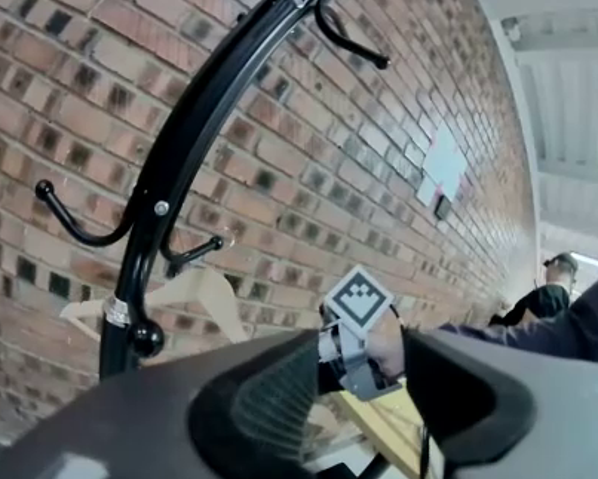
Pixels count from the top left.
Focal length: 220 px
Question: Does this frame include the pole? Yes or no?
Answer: yes

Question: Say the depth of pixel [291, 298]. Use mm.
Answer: 587

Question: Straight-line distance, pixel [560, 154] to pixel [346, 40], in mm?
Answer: 2945

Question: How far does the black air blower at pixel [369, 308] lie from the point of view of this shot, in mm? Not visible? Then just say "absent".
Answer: absent

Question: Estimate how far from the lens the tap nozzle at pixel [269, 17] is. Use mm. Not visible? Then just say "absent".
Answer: absent

